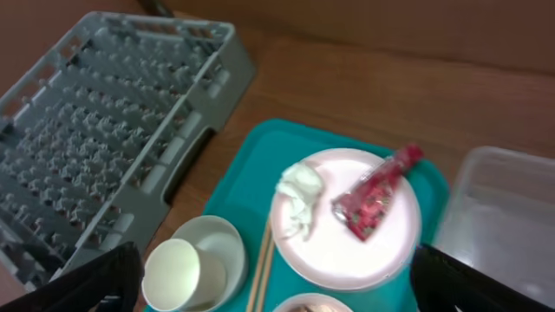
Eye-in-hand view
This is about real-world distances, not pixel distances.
d(the spot at pixel (310, 282), the spot at pixel (170, 295)):
166 mm
the spot at pixel (537, 190) distance from lens:
287 mm
the spot at pixel (553, 87) depth from viewpoint:
382 mm
the spot at pixel (512, 273) camera depth:
298 mm
